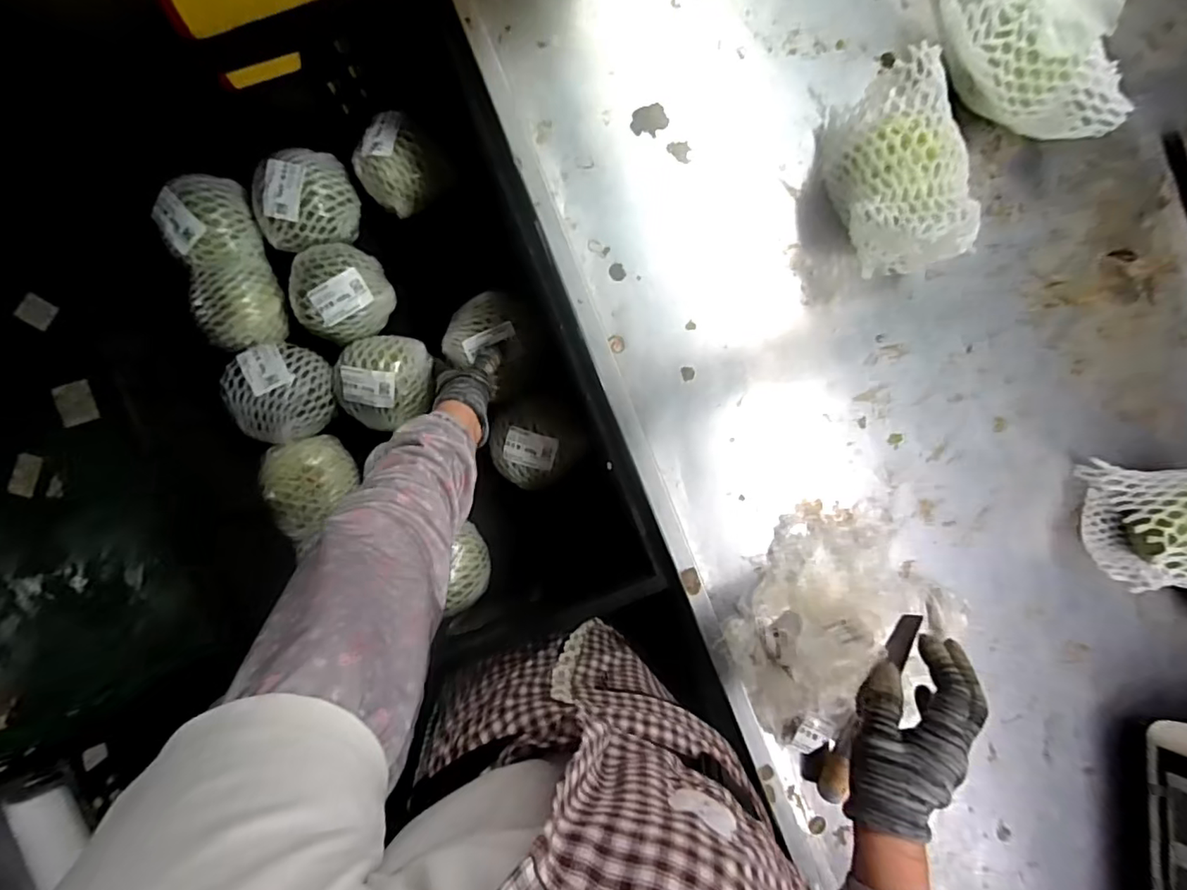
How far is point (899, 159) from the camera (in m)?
0.453
